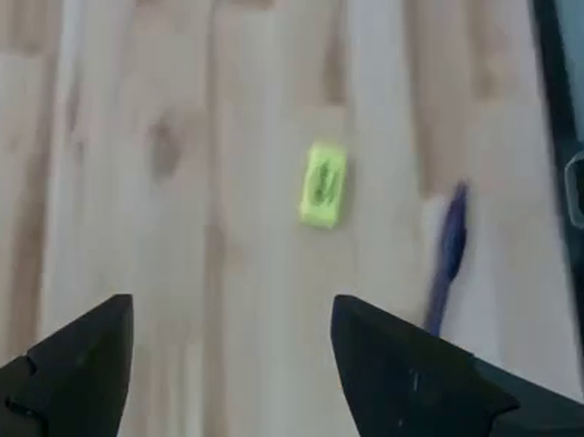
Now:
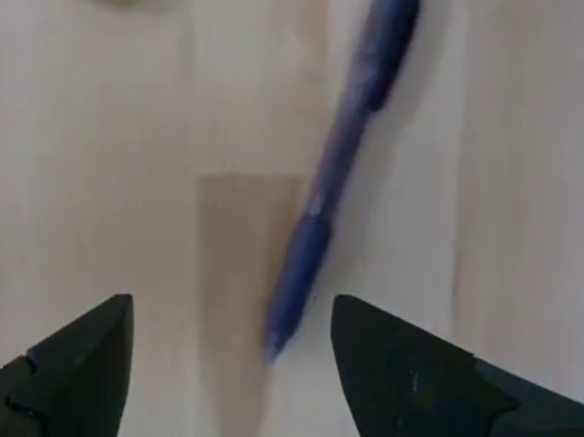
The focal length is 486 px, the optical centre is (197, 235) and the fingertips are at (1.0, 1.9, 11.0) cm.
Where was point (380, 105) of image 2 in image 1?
[453, 276]
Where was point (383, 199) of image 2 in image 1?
[461, 327]
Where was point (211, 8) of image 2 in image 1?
[367, 231]
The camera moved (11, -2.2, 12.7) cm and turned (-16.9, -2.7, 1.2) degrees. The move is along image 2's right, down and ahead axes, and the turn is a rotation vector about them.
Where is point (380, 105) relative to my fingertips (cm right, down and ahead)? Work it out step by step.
Same point in image 1: (453, 276)
Lens distortion: small
Corrected for the turn = (453, 276) rotated by (16.9, 2.7, -1.2) degrees = (488, 124)
Disparity in x = 488 - 380 = 108 px
Pixels from centre = 488 - 197 = 291 px
Depth = (focal length * move right - pixels from centre * move ahead) / disparity = (486 * 11 - 291 * 12.7) / 108 = (5346 - 3695.7) / 108 = 1650.3 / 108 = 15.3 cm
Right of the camera = (x - centre x) * depth / focal length = (380 - 197) * 15.3 / 486 = 5.8 cm
Down from the camera = (y - centre y) * depth / focal length = (105 - 235) * 15.3 / 486 = -4.1 cm
From the fingertips = (right, down, depth) - fingertips = (5.8, -4.1, 15.3) - (1.0, 1.9, 11.0) = (4.8, -6.0, 4.3) cm
Between the fingers? no
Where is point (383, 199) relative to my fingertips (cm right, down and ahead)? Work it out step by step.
Same point in image 1: (461, 327)
Lens distortion: small
Corrected for the turn = (461, 327) rotated by (16.9, 2.7, -1.2) degrees = (489, 177)
Disparity in x = 489 - 383 = 106 px
Pixels from centre = 489 - 197 = 292 px
Depth = (focal length * move right - pixels from centre * move ahead) / disparity = (486 * 11 - 292 * 12.7) / 106 = (5346 - 3708.4) / 106 = 1637.6 / 106 = 15.4 cm
Right of the camera = (x - centre x) * depth / focal length = (383 - 197) * 15.4 / 486 = 5.9 cm
Down from the camera = (y - centre y) * depth / focal length = (199 - 235) * 15.4 / 486 = -1.1 cm
From the fingertips = (right, down, depth) - fingertips = (5.9, -1.1, 15.4) - (1.0, 1.9, 11.0) = (4.9, -3.0, 4.4) cm
Between the fingers? no
